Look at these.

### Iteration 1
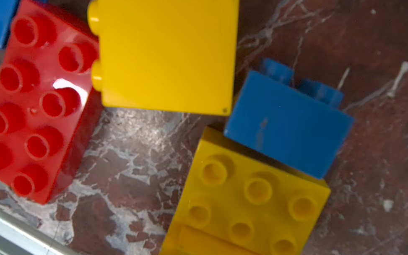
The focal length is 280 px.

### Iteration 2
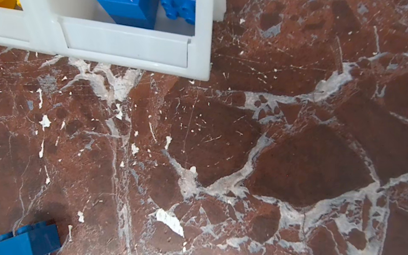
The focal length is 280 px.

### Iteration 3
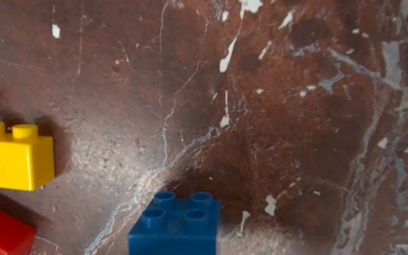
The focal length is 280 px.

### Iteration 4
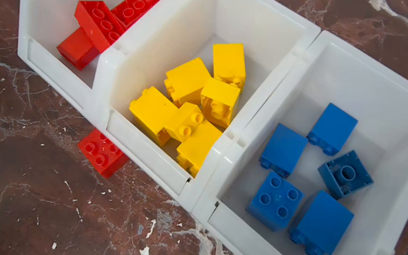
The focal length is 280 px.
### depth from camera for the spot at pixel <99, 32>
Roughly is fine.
Roughly 30 centimetres.

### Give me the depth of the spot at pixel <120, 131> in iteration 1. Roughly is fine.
Its depth is about 12 centimetres.

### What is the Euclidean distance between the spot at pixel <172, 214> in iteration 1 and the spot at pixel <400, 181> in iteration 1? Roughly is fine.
About 10 centimetres apart.

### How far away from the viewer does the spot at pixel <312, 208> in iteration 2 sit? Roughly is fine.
Its depth is about 21 centimetres.

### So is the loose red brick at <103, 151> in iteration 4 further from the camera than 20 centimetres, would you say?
Yes

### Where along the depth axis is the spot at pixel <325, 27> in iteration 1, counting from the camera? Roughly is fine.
Looks like 10 centimetres.

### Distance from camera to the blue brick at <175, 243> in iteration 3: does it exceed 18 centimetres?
No

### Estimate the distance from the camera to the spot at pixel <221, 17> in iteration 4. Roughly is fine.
Depth: 31 centimetres.

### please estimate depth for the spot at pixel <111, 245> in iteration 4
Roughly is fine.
26 centimetres, roughly.

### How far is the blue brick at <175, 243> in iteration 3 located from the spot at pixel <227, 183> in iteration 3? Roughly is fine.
About 4 centimetres apart.

